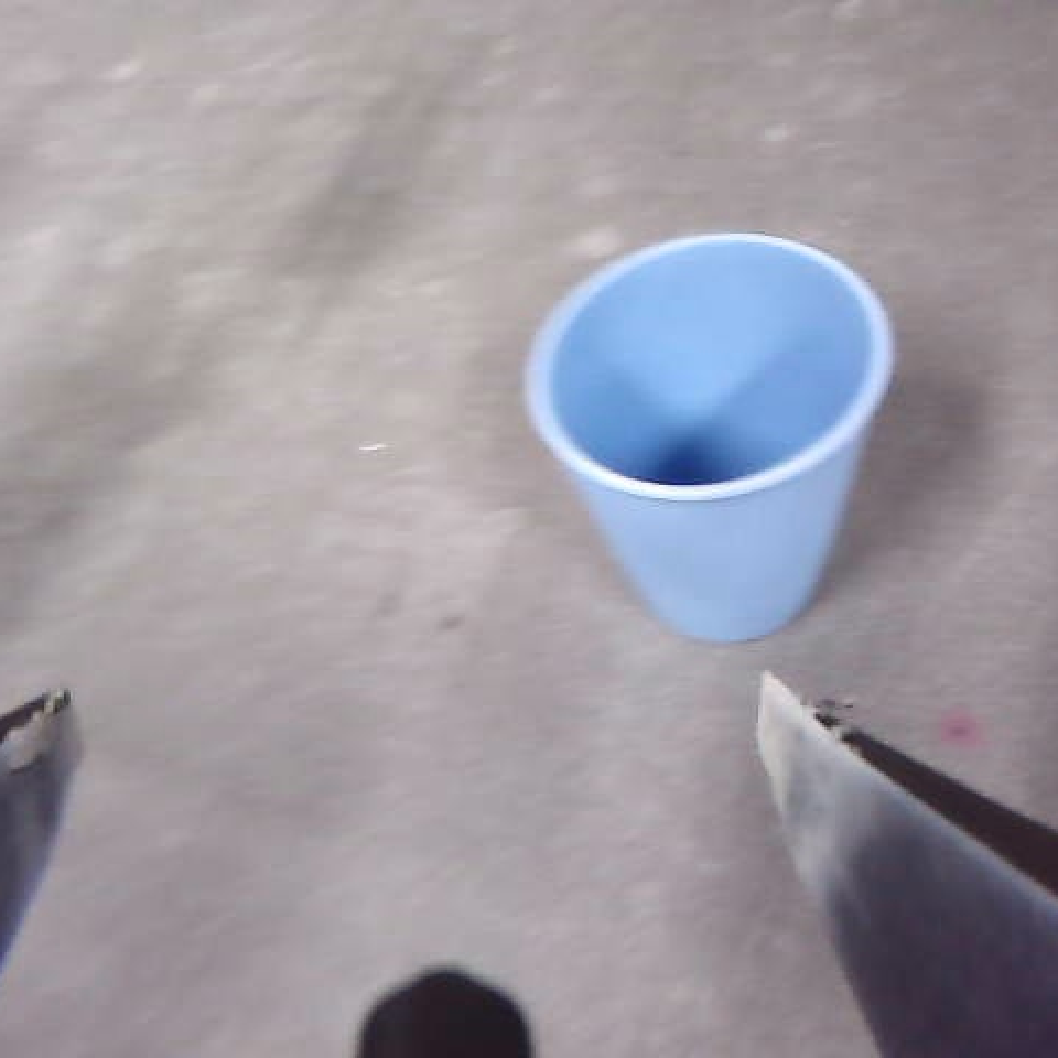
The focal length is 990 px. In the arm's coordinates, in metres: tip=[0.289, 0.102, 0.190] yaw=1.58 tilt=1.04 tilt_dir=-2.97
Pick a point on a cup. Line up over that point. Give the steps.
Cup: pixel (710, 430)
Going straight down, the gripper lands at: (592, 1005)
Error right in the picture ≈ 0.058 m
Error up in the picture ≈ 0.156 m
Picture right, in the arm's axes = (cos(yaw), sin(yaw)) = (cos(1.58), sin(1.58)) = (-0.009, 1.000)
Picture up, in the arm's axes = (-sin(yaw), cos(yaw)) = (-1.000, -0.009)
Move = error right * picture right + error up * picture up = 0.058 * (-0.009, 1.000) + 0.156 * (-1.000, -0.009) = (-0.157, 0.057) m
New position = tip + move = (0.289, 0.102) + (-0.157, 0.057) = (0.132, 0.159) m
Distance to move = sqrt((-0.157)^2 + 0.057^2) = 0.167 m
Already lined up (within 0.02 m)? 0.167 >= 0.02, so no
